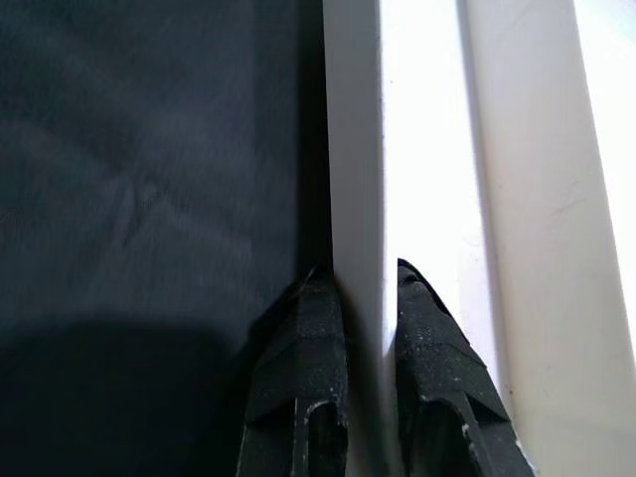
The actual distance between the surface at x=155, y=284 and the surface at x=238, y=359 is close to 2.4cm.
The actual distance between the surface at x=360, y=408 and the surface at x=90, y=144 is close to 7.9cm.
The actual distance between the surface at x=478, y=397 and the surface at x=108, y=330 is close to 6.8cm.
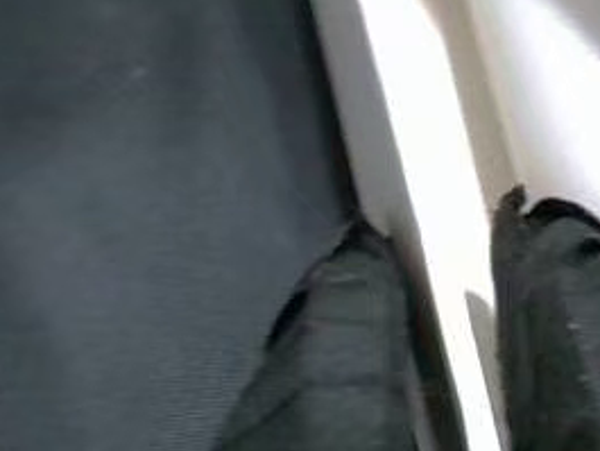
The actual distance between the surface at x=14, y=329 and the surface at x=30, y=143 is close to 2.7cm.
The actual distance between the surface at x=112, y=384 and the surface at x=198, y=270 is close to 1.9cm.
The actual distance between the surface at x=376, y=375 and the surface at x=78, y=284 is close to 6.9cm.
